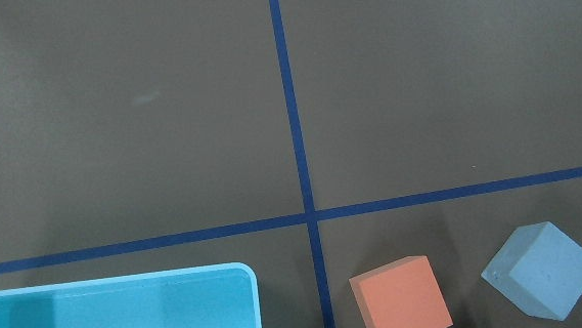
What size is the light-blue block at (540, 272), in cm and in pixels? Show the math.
True size ~ 7.8 cm
Edges: (516, 304), (568, 237)
Size in pixels = sqrt((568 - 516)**2 + (304 - 237)**2) = 85 px
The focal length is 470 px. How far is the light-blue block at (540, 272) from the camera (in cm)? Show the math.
Depth = focal length * true size / size in pixels = 470 * 7.8 / 85 = 43.1 cm
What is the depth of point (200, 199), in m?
0.456
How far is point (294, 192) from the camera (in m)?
0.461
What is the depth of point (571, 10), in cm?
50.5
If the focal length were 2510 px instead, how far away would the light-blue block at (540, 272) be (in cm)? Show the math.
Depth = focal length * true size / size in pixels = 2510 * 7.8 / 85 = 230.3 cm
